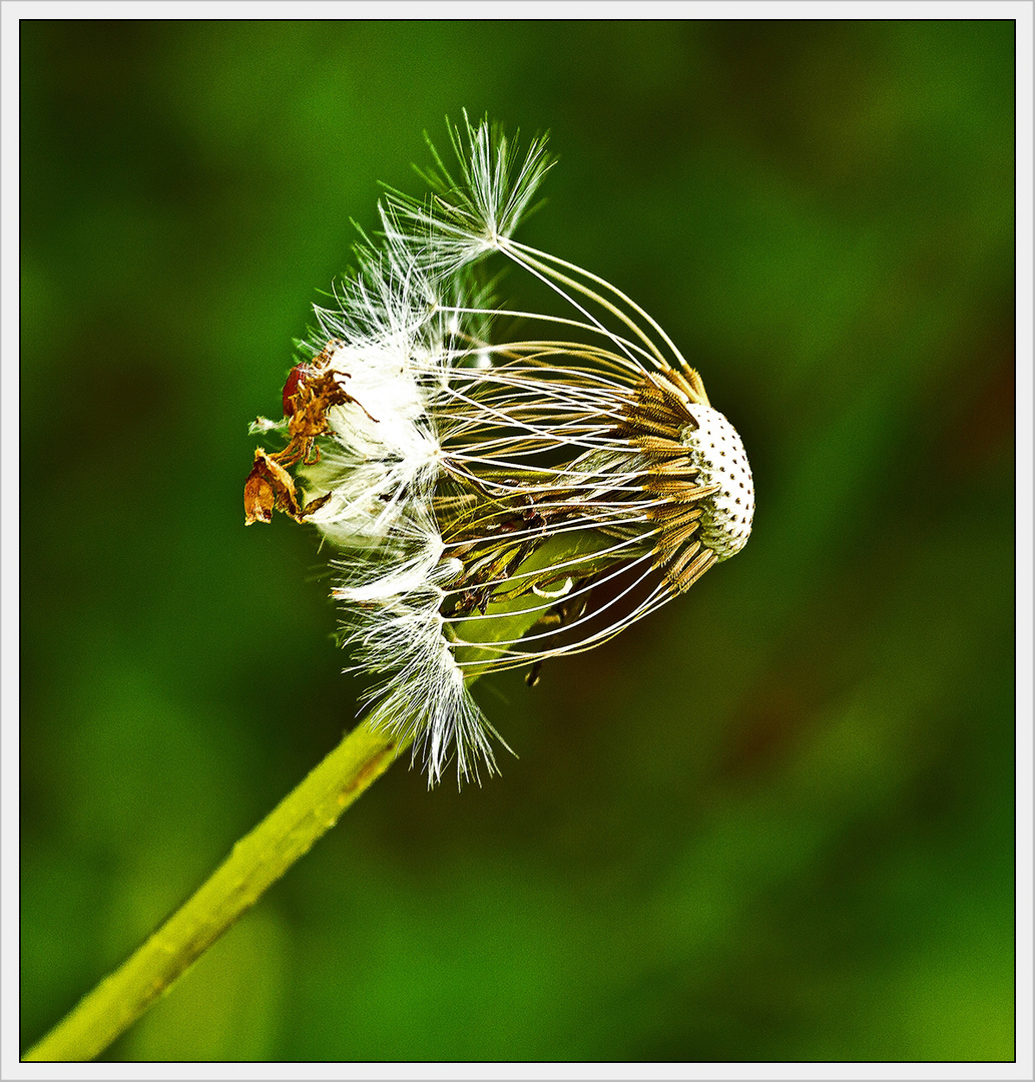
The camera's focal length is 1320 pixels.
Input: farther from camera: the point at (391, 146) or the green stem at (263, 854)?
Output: The point at (391, 146).
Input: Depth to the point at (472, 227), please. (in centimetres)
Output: About 6.3 centimetres.
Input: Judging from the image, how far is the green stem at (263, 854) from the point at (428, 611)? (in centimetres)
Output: About 1.3 centimetres.
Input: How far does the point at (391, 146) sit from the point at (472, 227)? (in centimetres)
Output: About 2.9 centimetres.
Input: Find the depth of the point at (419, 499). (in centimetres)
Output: About 5.8 centimetres.
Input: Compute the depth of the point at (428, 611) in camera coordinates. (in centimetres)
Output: About 5.8 centimetres.
